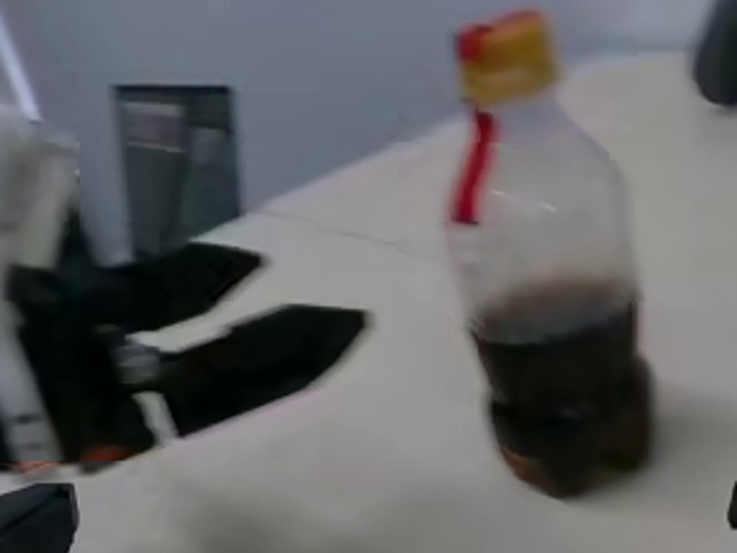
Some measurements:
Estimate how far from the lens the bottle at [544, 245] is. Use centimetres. 30.7 centimetres
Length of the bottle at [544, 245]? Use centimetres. 15.8 centimetres
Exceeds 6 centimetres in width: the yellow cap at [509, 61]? Nope
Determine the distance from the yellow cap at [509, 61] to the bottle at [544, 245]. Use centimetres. 5.7 centimetres
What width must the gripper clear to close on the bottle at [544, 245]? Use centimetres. 5.6 centimetres
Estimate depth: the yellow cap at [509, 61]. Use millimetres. 295 millimetres
